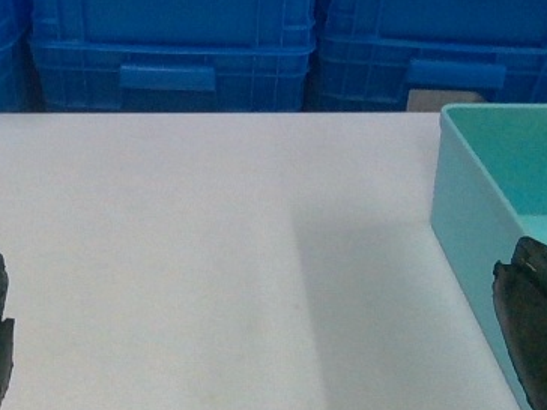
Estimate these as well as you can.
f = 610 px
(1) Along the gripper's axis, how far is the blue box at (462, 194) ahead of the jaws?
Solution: About 25.5 cm.
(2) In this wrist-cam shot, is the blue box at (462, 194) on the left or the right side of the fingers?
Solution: Right.
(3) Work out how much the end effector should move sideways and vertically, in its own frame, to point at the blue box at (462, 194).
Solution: Right by 16.6 cm; down by 18.6 cm.
